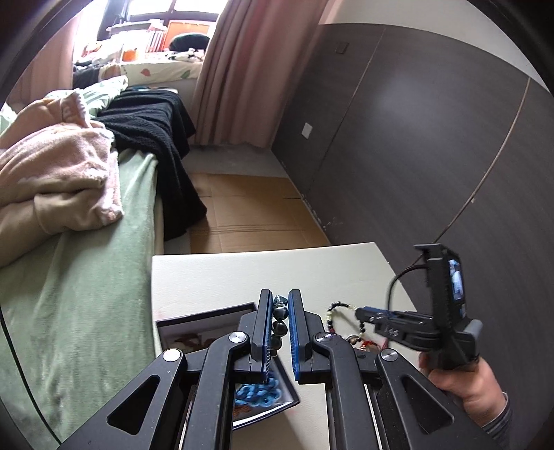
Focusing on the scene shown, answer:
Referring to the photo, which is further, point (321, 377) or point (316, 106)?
point (316, 106)

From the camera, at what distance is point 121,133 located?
390 millimetres

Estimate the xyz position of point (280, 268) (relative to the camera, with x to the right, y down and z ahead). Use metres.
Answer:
(0.003, 0.042, 0.325)

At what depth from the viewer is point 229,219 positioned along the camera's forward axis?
39.18 inches

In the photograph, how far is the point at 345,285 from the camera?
341mm

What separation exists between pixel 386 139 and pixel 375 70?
379 millimetres

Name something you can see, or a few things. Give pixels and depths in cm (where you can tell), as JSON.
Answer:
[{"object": "open black jewelry box", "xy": [194, 324], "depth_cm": 18.9}, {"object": "dark grey bead bracelet", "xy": [280, 324]}, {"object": "blue chain", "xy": [258, 395]}, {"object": "dark wardrobe wall", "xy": [433, 138], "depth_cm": 53.0}]

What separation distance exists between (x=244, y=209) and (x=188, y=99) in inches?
34.61

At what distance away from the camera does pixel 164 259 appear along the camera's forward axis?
26.7cm

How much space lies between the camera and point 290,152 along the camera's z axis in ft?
4.584

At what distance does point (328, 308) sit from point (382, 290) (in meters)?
0.131

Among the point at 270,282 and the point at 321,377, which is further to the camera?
the point at 270,282

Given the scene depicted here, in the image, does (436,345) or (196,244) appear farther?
(196,244)

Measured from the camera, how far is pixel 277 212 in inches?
44.96

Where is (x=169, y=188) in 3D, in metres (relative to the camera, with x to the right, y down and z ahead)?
(-0.338, -0.162, 0.584)

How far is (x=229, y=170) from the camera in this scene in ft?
4.222

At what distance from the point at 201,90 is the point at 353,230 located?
1.223m

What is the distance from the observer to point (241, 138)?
144.8cm
